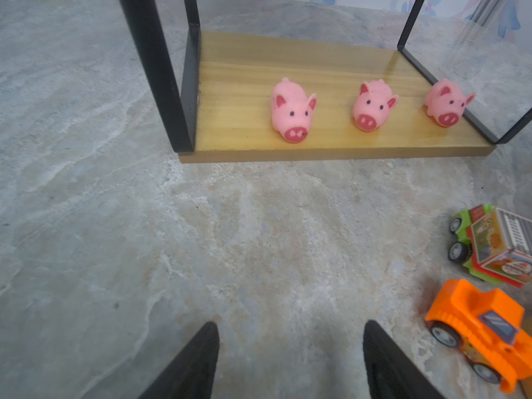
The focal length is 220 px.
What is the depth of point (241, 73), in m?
0.222
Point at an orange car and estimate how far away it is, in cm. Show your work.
Position in the image: (474, 320)
Opposite edges: (466, 356), (515, 301)
Span in the image = sqrt((515 - 466)**2 + (356 - 301)**2) = 74 px
Physical span ~ 3.4 cm
Depth = focal length * physical span / span in the image = 220 * 3.4 / 74 = 10.1 cm
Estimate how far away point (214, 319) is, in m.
0.110
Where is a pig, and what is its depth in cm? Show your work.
Position in the image: (293, 105)
Opposite edges: (285, 139), (297, 84)
Span in the image = sqrt((297 - 285)**2 + (139 - 84)**2) = 56 px
Physical span ~ 4.2 cm
Depth = focal length * physical span / span in the image = 220 * 4.2 / 56 = 16.5 cm
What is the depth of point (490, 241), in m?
0.127
